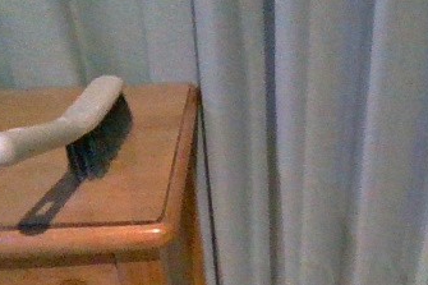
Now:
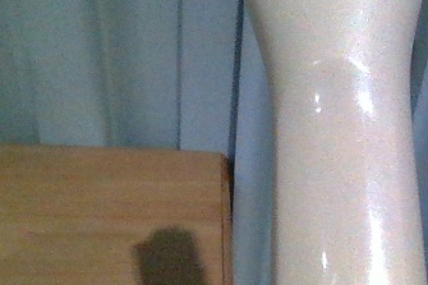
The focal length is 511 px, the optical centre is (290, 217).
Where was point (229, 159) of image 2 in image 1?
[197, 87]
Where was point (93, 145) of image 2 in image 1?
[67, 85]
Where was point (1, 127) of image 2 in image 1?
out of view
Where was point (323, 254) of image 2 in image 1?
moved
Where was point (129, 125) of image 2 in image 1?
[99, 62]
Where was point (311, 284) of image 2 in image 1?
moved
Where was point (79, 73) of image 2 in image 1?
[43, 10]
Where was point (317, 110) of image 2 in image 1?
out of view
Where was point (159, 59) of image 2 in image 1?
out of view
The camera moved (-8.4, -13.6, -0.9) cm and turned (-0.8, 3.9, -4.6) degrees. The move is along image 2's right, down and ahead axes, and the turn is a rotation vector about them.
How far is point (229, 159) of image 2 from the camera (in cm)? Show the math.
In image 1: (197, 87)
Lens distortion: small
Corrected for the turn = (197, 87) rotated by (0.8, -3.9, 4.6) degrees = (171, 69)
Disparity in y = 69 − 159 = -90 px
Pixels from centre = 69 − 217 = -148 px
Depth = (focal length × move down − pixels from centre × move ahead) ÷ disparity = (511 × (-13.6) − (-148) × (-0.9)) ÷ (-90) = (-6949.6 − 133.2) ÷ (-90) = -7082.8 ÷ (-90) = 78.7 cm
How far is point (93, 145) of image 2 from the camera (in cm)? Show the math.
In image 1: (67, 85)
Lens distortion: small
Corrected for the turn = (67, 85) rotated by (0.8, -3.9, 4.6) degrees = (35, 53)
Disparity in y = 53 − 145 = -92 px
Pixels from centre = 53 − 217 = -164 px
Depth = (focal length × move down − pixels from centre × move ahead) ÷ disparity = (511 × (-13.6) − (-164) × (-0.9)) ÷ (-92) = (-6949.6 − 147.6) ÷ (-92) = -7097.2 ÷ (-92) = 77.1 cm
